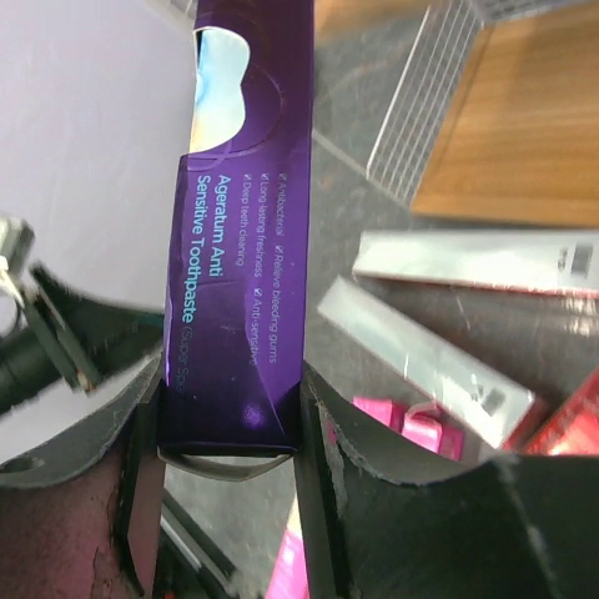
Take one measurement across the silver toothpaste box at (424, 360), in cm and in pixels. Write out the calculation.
Real size ~ 19.4 cm
Endpoints: (325, 294), (532, 432)
Size in the image = sqrt((532 - 325)**2 + (432 - 294)**2) = 249 px
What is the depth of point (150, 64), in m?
0.775
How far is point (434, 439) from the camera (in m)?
0.349
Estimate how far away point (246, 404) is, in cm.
12.2
